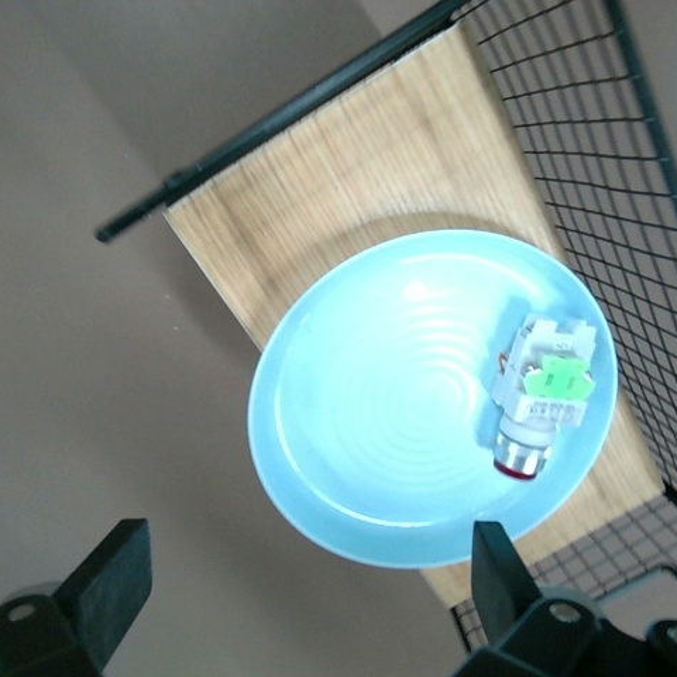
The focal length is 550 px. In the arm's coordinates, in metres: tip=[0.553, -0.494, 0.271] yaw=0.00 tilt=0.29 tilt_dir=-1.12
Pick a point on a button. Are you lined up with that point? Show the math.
Button: pixel (542, 388)
Going straight down, the gripper lands at: (294, 390)
Offset right in the picture ≈ 0.116 m
Offset up in the picture ≈ 0.005 m
Picture right, in the arm's axes = (cos(yaw), sin(yaw)) = (cos(0.00), sin(0.00)) = (1.000, 0.000)
Picture up, in the arm's axes = (-sin(yaw), cos(yaw)) = (0.000, 1.000)
Move = offset right × picture right + offset up × picture up = 0.116 × (1.000, 0.000) + 0.005 × (0.000, 1.000) = (0.116, 0.005) m
Goal = tip + move = (0.553, -0.494) + (0.116, 0.005) = (0.669, -0.489) m
Distance to move = √(0.116² + 0.005²) = 0.116 m
Lined up (within 0.02 m)? 0.116 ≥ 0.02, so no
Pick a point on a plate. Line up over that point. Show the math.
Plate: pixel (370, 425)
Going straight down, the gripper lands at: (294, 390)
Offset right in the picture ≈ 0.039 m
Offset up in the picture ≈ -0.025 m
Picture right, in the arm's axes = (cos(yaw), sin(yaw)) = (cos(0.00), sin(0.00)) = (1.000, 0.000)
Picture up, in the arm's axes = (-sin(yaw), cos(yaw)) = (0.000, 1.000)
Move = offset right × picture right + offset up × picture up = 0.039 × (1.000, 0.000) + (-0.025) × (0.000, 1.000) = (0.039, -0.025) m
Goal = tip + move = (0.553, -0.494) + (0.039, -0.025) = (0.592, -0.519) m
Distance to move = √(0.039² + (-0.025)²) = 0.046 m
Lined up already (within 0.02 m)? 0.046 ≥ 0.02, so no
